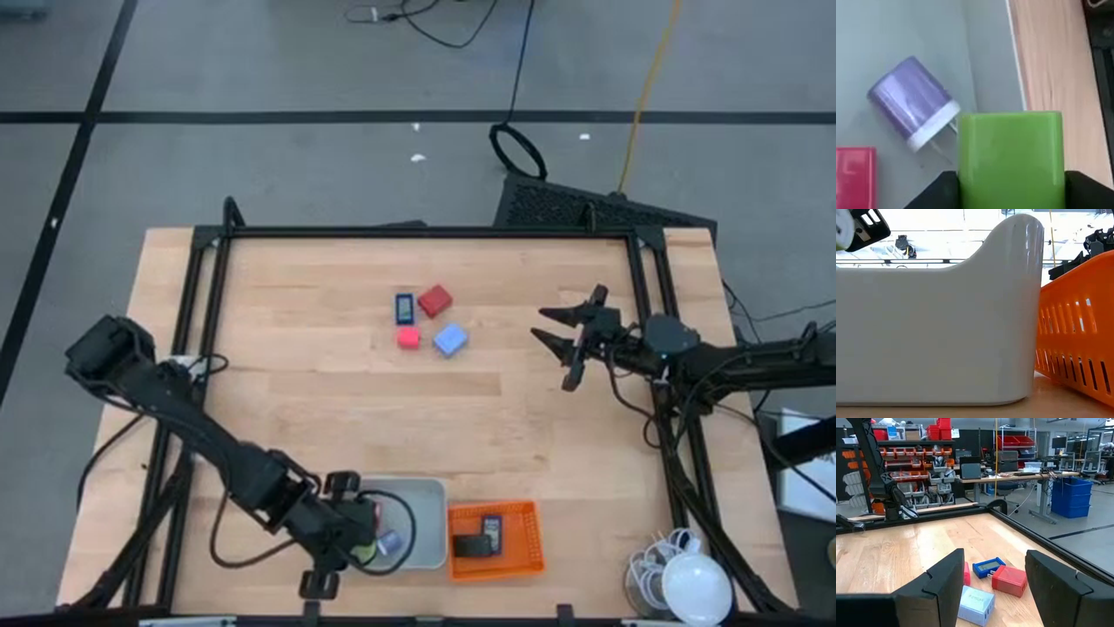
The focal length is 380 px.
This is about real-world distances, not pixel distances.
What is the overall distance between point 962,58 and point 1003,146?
0.383 ft

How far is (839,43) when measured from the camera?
191mm

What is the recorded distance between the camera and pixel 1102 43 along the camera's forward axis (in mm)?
229

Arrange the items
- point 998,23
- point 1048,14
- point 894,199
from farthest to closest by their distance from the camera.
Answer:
point 1048,14
point 894,199
point 998,23

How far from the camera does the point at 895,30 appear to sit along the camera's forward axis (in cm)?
19.8

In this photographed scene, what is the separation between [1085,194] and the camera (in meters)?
0.088

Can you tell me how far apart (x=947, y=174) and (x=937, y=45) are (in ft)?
0.372

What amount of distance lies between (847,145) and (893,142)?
0.074 feet

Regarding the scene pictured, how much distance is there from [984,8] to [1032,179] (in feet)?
0.344

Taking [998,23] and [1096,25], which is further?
[1096,25]

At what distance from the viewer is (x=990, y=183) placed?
0.094 meters

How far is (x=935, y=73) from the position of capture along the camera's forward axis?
0.657 feet

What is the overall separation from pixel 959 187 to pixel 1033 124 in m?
0.025

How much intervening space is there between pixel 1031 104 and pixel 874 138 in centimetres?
8.9

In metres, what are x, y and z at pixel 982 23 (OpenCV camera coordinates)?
(0.004, -0.039, 0.183)

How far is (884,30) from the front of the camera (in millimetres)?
197

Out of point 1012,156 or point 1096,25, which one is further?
point 1096,25

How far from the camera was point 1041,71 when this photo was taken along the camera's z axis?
221 millimetres

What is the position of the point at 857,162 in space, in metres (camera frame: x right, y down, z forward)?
(-0.051, 0.025, 0.161)

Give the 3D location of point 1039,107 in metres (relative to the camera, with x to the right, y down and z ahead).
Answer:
(0.037, 0.002, 0.217)

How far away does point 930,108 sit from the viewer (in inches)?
6.75

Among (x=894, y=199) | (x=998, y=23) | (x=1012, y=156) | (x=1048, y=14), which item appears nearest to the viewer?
(x=1012, y=156)

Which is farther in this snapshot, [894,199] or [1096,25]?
[1096,25]
